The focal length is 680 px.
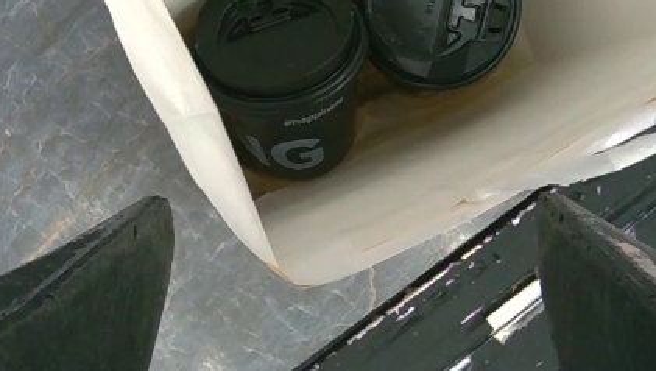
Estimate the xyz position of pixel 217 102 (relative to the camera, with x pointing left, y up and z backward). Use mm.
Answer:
(52, 40, -321)

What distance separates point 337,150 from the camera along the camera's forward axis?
378 mm

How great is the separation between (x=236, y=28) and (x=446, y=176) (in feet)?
0.473

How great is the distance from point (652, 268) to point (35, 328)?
0.280 feet

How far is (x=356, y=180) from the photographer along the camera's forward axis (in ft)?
1.086

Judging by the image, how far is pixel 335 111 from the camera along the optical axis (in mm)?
340

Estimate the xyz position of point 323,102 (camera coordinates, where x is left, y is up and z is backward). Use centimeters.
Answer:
(0.2, 4.1, -32.5)

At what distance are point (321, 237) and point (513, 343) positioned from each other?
0.314 meters

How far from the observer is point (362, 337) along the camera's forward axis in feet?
1.555

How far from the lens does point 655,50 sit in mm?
279

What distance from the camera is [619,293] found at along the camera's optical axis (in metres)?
0.100

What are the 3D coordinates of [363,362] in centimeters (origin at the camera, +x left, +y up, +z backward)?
(-2.5, -12.0, -47.5)

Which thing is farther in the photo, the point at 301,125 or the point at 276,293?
the point at 276,293

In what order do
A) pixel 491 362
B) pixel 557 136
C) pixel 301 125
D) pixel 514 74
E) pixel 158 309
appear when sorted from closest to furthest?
pixel 158 309 < pixel 557 136 < pixel 301 125 < pixel 514 74 < pixel 491 362

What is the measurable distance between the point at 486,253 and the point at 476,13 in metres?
0.205

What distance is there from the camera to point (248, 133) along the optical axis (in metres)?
0.343

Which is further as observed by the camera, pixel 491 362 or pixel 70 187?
pixel 491 362

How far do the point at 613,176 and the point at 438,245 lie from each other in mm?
148

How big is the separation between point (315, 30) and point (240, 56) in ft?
0.127

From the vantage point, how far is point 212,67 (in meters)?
0.320

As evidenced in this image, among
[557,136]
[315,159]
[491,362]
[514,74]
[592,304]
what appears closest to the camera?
[592,304]

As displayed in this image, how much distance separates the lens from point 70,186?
1.418 feet

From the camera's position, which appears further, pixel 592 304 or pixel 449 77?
pixel 449 77
